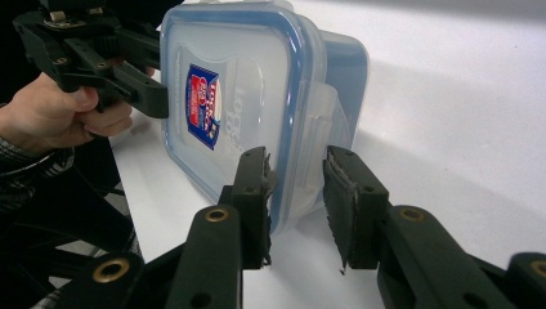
Relative to the camera, pixel (501,102) sits at a depth of 12.9 cm.
Of the container @ (258,97) and pixel (99,26), the camera is farther from pixel (99,26).
Pixel (452,49) appears at a camera distance of 15.6 cm.
